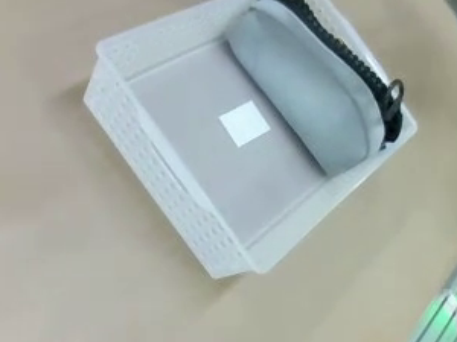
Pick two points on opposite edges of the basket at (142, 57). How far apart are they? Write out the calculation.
Physical size ≈ 21.2 cm
Edge pixels: (179, 12), (327, 214)
Size in pixels = √((327 - 179)² + (214 - 12)²) = 250 px
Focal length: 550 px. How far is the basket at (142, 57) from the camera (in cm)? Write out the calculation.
Depth = focal length × physical size / size in pixels = 550 × 21.2 / 250 = 46.6 cm
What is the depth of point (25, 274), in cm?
38.6
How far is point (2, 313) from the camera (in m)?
0.37
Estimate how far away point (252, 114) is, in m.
0.54
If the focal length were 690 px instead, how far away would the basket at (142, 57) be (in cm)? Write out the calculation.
Depth = focal length × physical size / size in pixels = 690 × 21.2 / 250 = 58.5 cm
